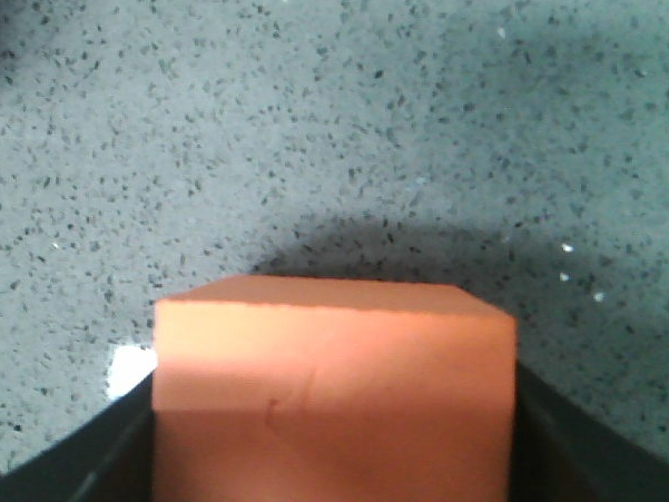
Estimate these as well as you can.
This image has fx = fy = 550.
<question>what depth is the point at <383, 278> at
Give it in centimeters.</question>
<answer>15.2 centimeters</answer>
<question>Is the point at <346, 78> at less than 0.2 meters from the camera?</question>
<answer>yes</answer>
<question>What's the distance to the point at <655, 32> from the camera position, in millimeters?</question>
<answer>146 millimeters</answer>
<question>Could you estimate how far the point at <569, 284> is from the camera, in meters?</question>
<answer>0.148 meters</answer>
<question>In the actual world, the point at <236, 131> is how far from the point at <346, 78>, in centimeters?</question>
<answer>3.5 centimeters</answer>
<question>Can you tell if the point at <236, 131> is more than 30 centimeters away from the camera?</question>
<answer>no</answer>
